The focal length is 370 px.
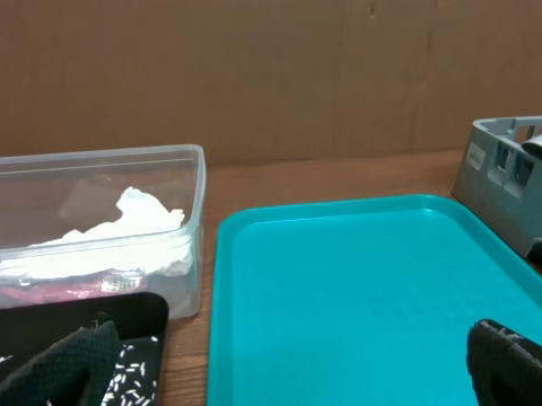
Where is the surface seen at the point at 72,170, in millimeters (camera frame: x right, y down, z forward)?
(-217, -35, 416)

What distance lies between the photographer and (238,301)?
0.337m

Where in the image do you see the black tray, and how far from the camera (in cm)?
(147, 307), 29.5 cm

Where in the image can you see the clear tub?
(67,185)

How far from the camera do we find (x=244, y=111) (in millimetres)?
583

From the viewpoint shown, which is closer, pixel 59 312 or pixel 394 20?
pixel 59 312

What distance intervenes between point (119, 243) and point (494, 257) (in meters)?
0.357

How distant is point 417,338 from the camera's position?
0.287 m

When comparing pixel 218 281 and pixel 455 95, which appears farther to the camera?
pixel 455 95

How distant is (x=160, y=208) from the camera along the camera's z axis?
1.400 ft

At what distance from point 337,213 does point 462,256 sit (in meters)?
0.153

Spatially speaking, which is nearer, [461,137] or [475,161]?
[475,161]

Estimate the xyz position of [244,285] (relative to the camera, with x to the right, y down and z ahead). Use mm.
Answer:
(-25, 80, 355)

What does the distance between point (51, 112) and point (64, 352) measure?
0.592m

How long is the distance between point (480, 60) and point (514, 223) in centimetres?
31.9

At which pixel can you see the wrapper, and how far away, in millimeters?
[34, 290], 281 millimeters

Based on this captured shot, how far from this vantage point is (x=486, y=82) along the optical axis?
1.937 ft

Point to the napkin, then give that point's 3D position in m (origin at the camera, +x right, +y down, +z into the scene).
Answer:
[125, 226], at (-0.154, 0.025, 0.401)

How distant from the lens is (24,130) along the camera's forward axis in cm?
57.9

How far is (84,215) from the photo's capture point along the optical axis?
1.450 feet

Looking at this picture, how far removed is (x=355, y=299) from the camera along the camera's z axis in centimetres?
33.1
